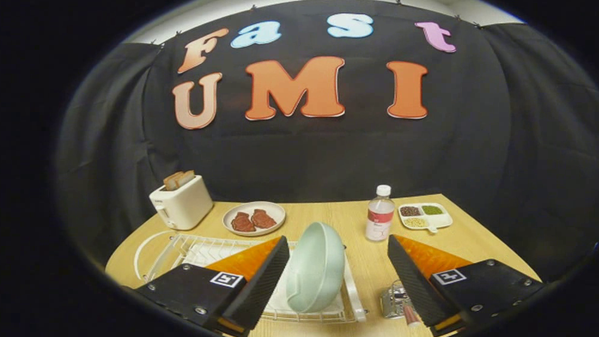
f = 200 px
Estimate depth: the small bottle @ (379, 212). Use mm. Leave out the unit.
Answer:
392
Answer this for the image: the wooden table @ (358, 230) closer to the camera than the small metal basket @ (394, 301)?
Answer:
no
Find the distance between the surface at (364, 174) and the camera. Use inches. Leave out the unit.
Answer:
26.7
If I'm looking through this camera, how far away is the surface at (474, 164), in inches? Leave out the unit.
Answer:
22.6
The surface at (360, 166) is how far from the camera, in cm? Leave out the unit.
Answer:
67.3
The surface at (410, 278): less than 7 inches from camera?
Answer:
yes
